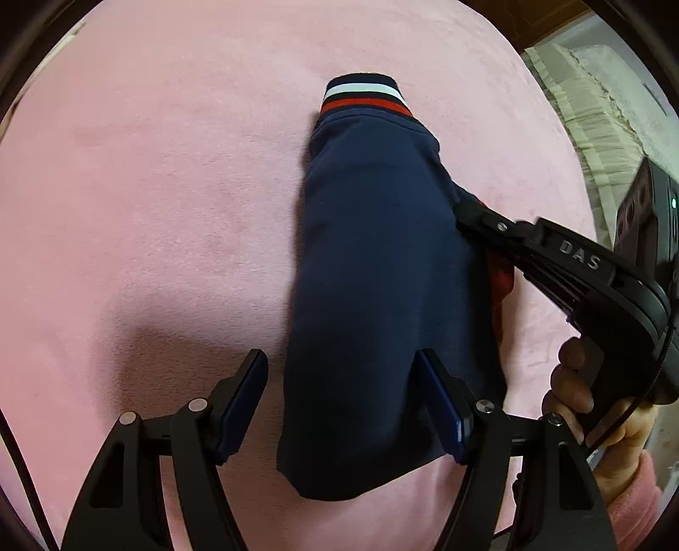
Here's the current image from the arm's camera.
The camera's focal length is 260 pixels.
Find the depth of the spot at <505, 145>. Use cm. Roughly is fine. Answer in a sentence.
The spot at <505, 145> appears at a camera distance of 21 centimeters.
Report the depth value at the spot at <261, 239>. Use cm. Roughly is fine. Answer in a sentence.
The scene depth at the spot at <261, 239> is 11 centimeters.
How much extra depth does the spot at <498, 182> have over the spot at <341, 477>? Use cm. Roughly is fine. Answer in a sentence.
Relative to the camera, the spot at <498, 182> is deeper than the spot at <341, 477> by 11 centimeters.
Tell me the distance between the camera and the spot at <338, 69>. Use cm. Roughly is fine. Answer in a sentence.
The camera's distance to the spot at <338, 69> comes out to 14 centimeters.
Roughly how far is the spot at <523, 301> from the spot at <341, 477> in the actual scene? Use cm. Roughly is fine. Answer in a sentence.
The straight-line distance between the spot at <523, 301> and the spot at <341, 477> is 19 centimeters.
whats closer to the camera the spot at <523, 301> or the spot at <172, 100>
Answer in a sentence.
Measured from the camera, the closer of the spot at <523, 301> and the spot at <172, 100> is the spot at <172, 100>.
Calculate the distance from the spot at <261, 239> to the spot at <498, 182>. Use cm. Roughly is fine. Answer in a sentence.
A string stretched from the spot at <261, 239> to the spot at <498, 182> would measure 21 centimeters.
